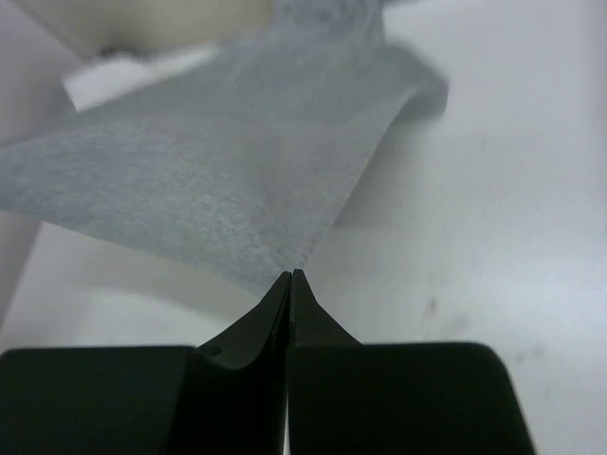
From where the camera sits, does the point at (x=9, y=105) lie nearer than the point at (x=416, y=257)?
(1) Yes
(2) No
2
From where the camera sits, does the point at (x=160, y=281) lie nearer than the point at (x=530, y=202)?
(1) Yes
(2) No
2
From where the camera sits, does the point at (x=19, y=234) lie nearer than the point at (x=556, y=71)?
(1) Yes
(2) No
2
